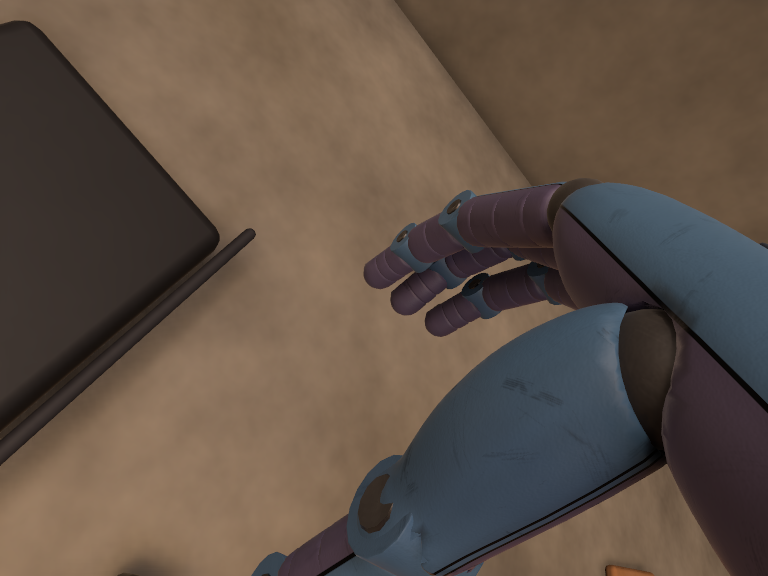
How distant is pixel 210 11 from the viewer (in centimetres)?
66.6

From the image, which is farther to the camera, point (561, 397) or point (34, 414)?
point (34, 414)

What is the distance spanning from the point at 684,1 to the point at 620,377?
976 millimetres

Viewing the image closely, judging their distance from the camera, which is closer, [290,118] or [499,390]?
[499,390]

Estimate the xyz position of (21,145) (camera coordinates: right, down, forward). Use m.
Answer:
(-0.291, -0.115, 0.433)

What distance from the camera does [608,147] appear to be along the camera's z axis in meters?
1.025

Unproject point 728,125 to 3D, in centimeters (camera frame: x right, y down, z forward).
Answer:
(59.1, -27.9, 92.5)

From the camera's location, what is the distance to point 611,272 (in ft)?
0.318

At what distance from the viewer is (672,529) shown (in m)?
1.094

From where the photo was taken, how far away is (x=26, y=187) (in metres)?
0.426

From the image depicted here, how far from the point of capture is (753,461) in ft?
0.204

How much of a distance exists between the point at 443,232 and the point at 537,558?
2.425 ft

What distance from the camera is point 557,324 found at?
0.090 metres

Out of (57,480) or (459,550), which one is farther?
(57,480)

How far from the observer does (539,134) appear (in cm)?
105.7

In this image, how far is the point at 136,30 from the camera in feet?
1.915

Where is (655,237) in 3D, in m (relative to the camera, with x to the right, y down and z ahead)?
(0.047, -0.009, 0.094)

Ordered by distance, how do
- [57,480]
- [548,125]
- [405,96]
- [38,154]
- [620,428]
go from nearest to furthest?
[620,428], [57,480], [38,154], [405,96], [548,125]

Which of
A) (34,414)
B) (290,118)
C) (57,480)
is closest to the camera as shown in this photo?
(34,414)

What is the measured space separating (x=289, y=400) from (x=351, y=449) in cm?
9.6

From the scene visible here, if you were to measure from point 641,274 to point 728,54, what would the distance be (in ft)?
3.241

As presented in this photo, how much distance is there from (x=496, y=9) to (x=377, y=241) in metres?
0.501

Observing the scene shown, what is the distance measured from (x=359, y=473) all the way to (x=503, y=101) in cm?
75.9
